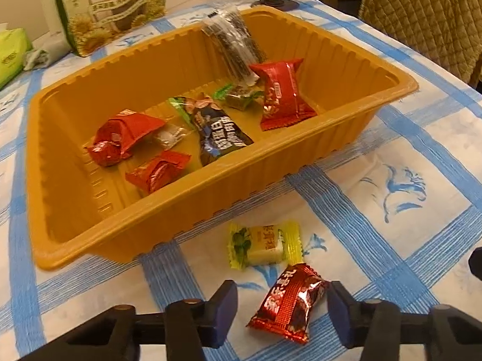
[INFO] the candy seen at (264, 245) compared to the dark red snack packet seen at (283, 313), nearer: the dark red snack packet
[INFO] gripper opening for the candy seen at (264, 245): 2.4 cm
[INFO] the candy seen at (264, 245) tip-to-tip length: 4.6 cm
